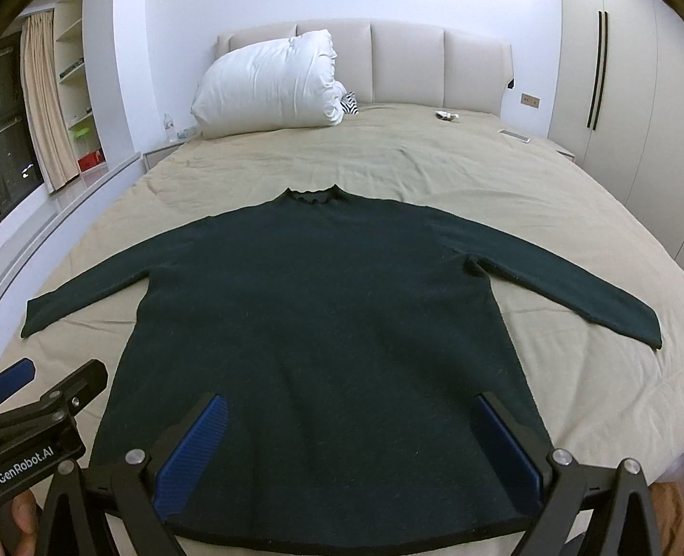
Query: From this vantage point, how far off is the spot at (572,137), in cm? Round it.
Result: 154 centimetres
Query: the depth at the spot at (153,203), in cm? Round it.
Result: 62 centimetres
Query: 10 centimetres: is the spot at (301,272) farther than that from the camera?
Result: yes
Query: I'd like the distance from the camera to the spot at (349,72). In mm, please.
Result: 1527 millimetres
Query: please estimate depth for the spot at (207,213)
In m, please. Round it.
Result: 0.54 metres
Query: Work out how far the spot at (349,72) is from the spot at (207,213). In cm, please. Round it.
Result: 155 centimetres
